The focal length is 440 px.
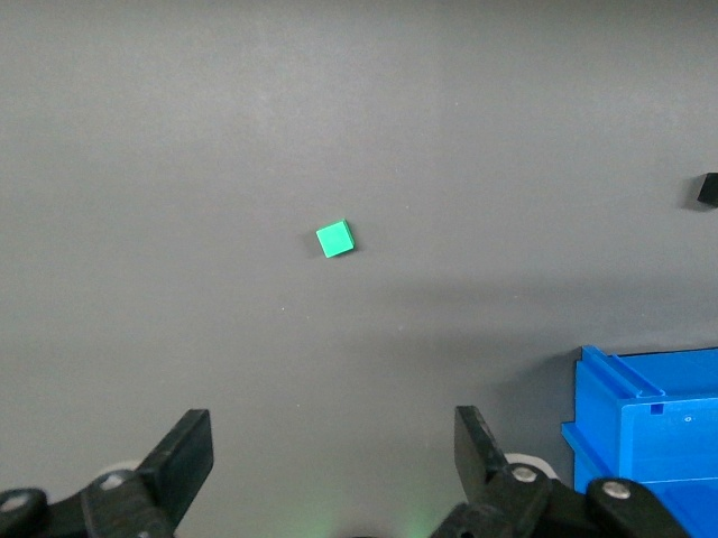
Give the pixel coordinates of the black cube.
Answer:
[707,189]

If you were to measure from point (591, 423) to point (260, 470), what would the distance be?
45.7 centimetres

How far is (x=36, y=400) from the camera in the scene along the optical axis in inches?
24.21

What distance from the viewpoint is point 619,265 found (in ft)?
1.830

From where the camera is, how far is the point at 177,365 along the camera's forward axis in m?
0.600

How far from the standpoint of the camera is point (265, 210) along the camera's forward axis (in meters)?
0.552

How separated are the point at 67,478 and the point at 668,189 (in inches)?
36.28

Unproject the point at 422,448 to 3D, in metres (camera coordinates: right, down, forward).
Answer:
(0.085, 0.250, 0.619)

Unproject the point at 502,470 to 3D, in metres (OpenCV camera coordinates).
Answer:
(0.037, 0.051, 0.113)

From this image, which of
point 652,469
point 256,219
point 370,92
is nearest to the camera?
point 370,92

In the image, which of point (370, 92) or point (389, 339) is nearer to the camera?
point (370, 92)

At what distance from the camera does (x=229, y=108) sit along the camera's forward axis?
20.67 inches

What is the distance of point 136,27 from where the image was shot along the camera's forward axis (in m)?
0.507

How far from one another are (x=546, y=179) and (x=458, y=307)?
0.194 meters

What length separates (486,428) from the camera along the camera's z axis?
0.436 ft

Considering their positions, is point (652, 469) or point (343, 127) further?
point (652, 469)

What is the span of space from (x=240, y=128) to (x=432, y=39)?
0.823 ft

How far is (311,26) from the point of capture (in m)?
0.503
